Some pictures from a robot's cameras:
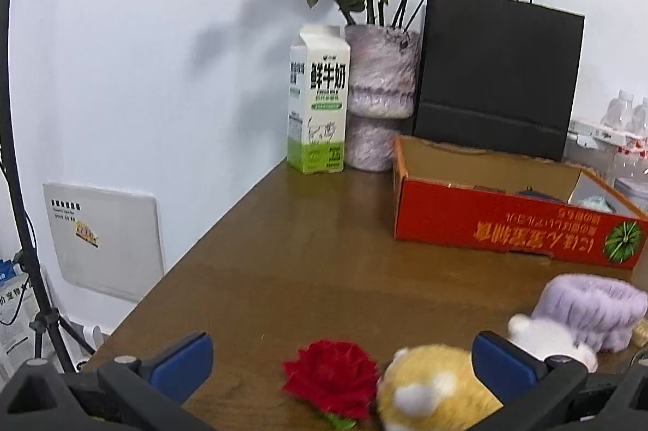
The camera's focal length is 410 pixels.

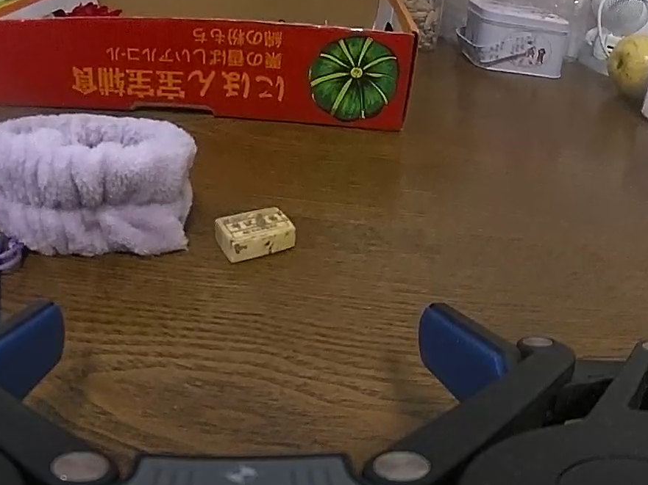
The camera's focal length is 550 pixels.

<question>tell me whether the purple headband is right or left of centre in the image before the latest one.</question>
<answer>right</answer>
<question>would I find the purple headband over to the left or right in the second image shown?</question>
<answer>left</answer>
